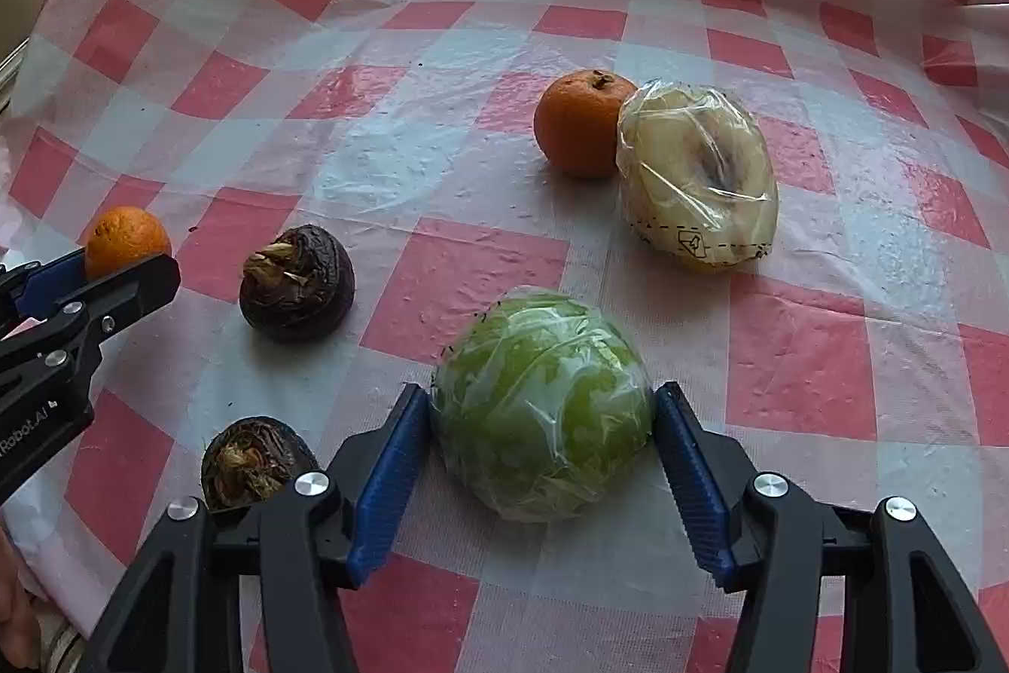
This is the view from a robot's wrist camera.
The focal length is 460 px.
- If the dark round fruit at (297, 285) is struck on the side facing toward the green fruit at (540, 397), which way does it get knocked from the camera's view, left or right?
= left
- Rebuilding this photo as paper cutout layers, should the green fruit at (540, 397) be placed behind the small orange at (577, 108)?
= no
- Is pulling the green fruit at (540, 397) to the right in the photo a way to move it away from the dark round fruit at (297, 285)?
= yes
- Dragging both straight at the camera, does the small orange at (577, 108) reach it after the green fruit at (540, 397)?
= yes
